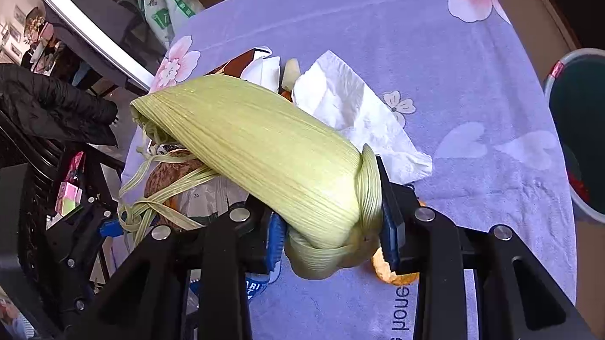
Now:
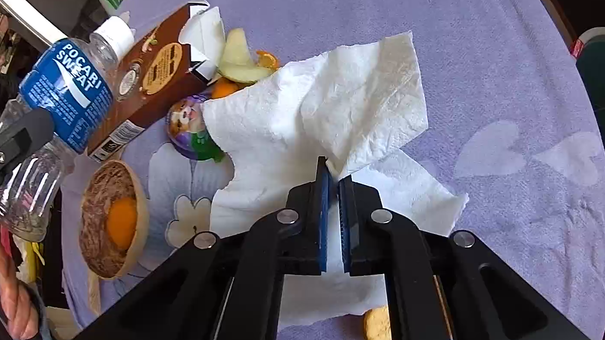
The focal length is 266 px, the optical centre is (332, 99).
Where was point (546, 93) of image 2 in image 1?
[509, 104]
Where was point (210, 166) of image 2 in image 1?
hidden
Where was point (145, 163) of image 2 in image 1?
hidden
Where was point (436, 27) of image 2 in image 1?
[430, 60]
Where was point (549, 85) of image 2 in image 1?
[512, 98]
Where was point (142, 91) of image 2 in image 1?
hidden
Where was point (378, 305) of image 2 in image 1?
hidden
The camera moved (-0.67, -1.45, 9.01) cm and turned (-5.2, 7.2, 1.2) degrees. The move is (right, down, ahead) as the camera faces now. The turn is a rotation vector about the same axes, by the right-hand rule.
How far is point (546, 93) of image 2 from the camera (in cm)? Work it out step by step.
In image 1: (509, 104)
Lens distortion: too large to triangulate
Depth ≈ 13.4 cm
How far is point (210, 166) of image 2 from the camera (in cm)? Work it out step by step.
In image 1: hidden, so can't triangulate
Depth ≈ 17.1 cm
